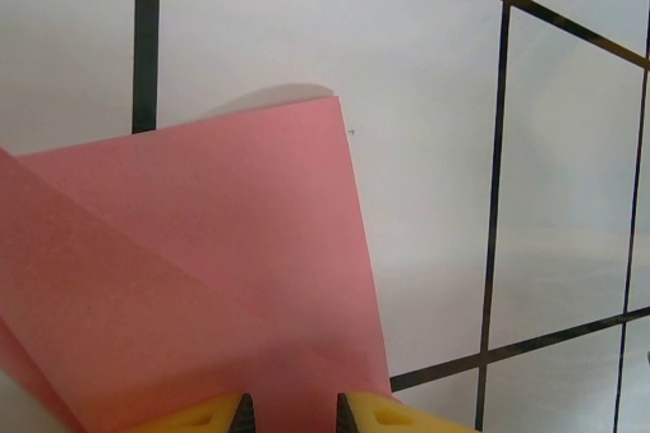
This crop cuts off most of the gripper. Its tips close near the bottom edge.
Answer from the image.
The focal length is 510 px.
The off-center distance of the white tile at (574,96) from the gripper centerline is nine centimetres to the right.
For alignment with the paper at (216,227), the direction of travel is left.
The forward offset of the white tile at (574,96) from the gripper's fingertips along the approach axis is ten centimetres.
